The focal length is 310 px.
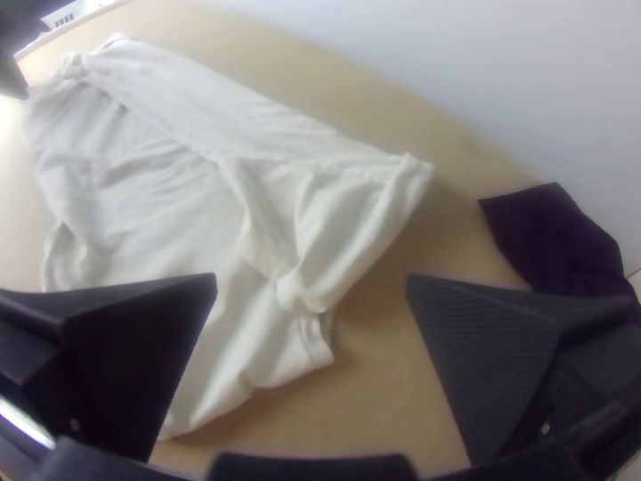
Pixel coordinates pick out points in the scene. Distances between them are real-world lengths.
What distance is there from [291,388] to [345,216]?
14.5 centimetres

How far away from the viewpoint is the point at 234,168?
28.7cm

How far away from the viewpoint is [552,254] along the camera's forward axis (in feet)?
0.935

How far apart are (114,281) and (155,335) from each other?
202 mm

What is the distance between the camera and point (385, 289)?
271mm

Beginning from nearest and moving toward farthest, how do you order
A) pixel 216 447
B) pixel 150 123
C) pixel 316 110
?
pixel 216 447
pixel 150 123
pixel 316 110

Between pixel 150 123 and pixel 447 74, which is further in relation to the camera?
pixel 447 74

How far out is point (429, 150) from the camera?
1.245ft

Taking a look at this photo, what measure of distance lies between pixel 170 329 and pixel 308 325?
0.175m

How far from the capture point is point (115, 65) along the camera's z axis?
14.22 inches

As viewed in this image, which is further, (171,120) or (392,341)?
(171,120)

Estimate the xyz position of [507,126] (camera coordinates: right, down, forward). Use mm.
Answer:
(361, -205, 474)

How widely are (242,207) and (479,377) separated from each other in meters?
0.252

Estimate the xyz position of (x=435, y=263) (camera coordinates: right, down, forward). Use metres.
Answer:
(0.117, 0.025, 0.295)

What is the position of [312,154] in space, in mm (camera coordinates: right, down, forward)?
(-9, -94, 325)

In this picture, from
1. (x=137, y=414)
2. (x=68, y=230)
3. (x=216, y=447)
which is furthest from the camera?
(x=68, y=230)

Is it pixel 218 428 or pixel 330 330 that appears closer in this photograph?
pixel 218 428

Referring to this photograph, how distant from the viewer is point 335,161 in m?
0.313

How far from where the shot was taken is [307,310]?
241mm

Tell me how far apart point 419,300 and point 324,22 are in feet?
2.061

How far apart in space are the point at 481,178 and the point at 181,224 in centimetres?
37.6

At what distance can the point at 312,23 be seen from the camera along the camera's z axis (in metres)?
0.533

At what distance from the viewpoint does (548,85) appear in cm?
36.9
